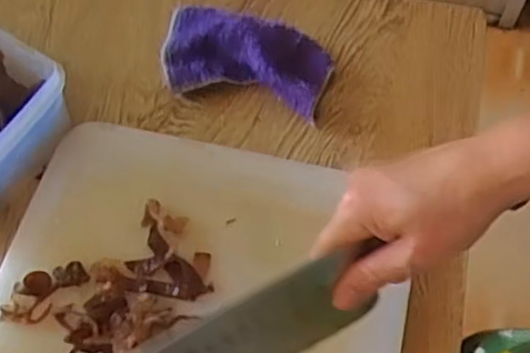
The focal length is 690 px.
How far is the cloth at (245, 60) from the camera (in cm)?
59.8
